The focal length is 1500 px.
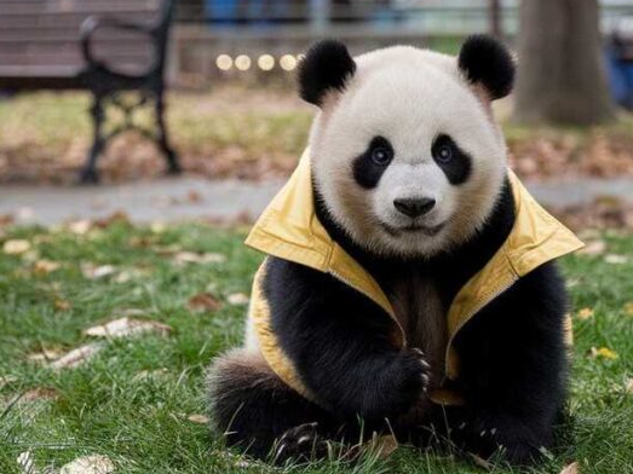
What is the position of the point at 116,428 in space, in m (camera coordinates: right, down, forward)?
(-0.49, 0.48, 3.75)

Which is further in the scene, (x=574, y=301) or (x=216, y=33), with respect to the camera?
(x=216, y=33)

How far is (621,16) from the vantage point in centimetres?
2118

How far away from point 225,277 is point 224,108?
1225cm

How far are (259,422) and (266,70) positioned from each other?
19635 millimetres

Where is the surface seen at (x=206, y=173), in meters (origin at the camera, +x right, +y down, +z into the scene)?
(-0.80, -0.46, 11.02)

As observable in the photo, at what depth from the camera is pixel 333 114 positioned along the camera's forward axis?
333 centimetres

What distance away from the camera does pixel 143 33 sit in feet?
37.2

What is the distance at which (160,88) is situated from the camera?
11.0m

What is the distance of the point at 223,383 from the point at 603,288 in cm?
230

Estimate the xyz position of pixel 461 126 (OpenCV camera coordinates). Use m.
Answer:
(0.32, -0.24, 3.24)

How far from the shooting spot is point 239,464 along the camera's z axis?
3361 millimetres

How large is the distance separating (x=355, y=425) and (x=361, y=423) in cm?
9

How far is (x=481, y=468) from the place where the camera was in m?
3.32

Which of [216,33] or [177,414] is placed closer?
[177,414]

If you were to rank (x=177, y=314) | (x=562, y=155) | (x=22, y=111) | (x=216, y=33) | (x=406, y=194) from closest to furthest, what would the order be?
(x=406, y=194) → (x=177, y=314) → (x=562, y=155) → (x=22, y=111) → (x=216, y=33)

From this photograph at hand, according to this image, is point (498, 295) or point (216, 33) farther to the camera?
point (216, 33)

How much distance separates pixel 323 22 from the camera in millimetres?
25051

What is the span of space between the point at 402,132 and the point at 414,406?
2.09ft

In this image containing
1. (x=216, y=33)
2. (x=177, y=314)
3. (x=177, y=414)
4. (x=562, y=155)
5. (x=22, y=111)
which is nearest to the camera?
(x=177, y=414)

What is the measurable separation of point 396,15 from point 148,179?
17499 millimetres

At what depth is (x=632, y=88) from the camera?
1541 cm

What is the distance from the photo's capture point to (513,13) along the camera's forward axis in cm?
2338
